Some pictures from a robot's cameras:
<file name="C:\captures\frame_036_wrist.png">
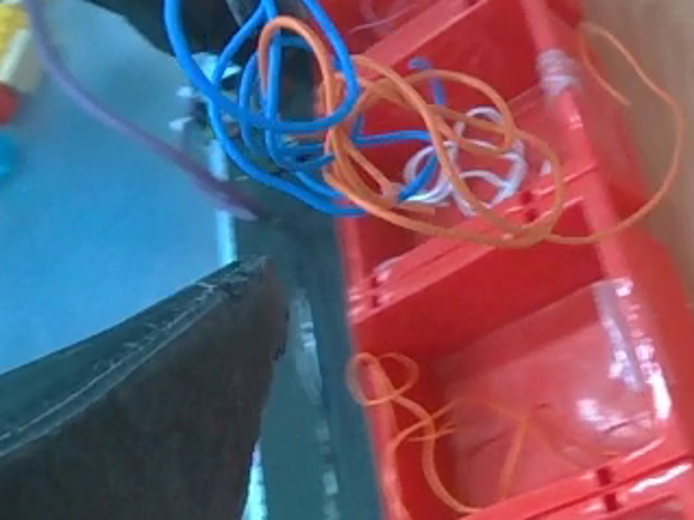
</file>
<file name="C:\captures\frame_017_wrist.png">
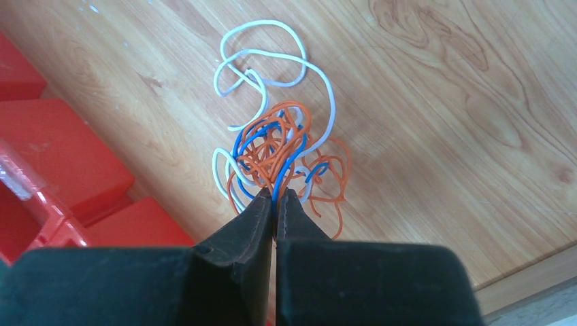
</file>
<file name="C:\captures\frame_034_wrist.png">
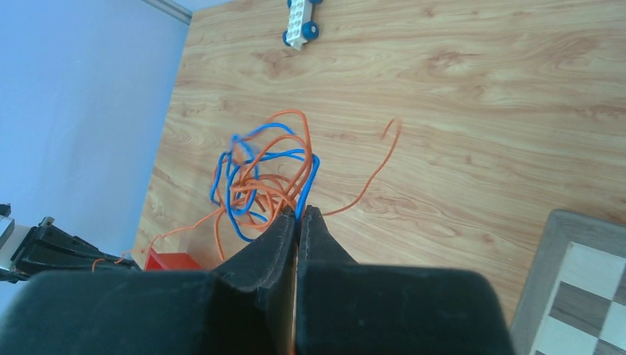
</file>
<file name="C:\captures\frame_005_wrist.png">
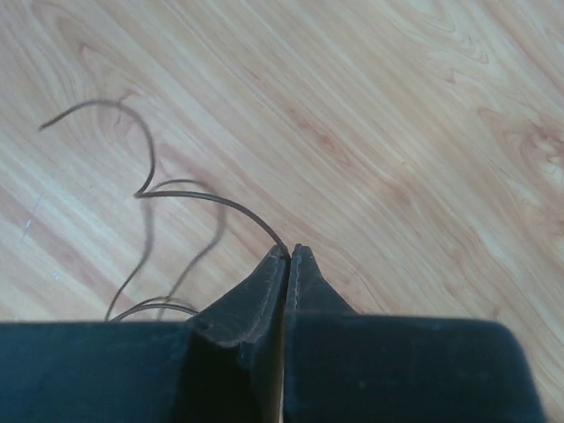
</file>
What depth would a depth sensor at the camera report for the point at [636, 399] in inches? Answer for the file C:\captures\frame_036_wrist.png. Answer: It's 16.4 inches away.
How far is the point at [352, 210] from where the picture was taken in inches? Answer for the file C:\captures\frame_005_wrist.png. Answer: The depth is 10.2 inches.
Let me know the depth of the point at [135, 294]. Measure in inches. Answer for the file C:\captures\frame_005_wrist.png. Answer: Somewhere near 10.3 inches.
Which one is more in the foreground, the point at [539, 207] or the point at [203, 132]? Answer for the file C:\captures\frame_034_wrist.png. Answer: That would be the point at [539, 207].
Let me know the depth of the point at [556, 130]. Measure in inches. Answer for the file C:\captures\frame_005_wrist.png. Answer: The depth is 10.1 inches.
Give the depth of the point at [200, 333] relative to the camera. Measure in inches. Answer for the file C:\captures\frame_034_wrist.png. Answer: Around 1.3 inches.
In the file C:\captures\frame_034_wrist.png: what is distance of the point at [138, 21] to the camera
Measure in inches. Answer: Roughly 31.8 inches from the viewpoint.
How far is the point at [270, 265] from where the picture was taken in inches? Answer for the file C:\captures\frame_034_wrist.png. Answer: 3.1 inches or so.
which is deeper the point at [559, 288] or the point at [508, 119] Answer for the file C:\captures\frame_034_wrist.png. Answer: My answer is the point at [508, 119].
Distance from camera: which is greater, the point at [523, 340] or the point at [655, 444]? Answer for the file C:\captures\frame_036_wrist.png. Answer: That's the point at [523, 340].
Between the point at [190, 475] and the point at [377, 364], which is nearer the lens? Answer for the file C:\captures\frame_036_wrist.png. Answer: the point at [190, 475]
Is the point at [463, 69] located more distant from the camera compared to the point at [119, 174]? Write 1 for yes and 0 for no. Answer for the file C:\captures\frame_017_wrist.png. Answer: 0
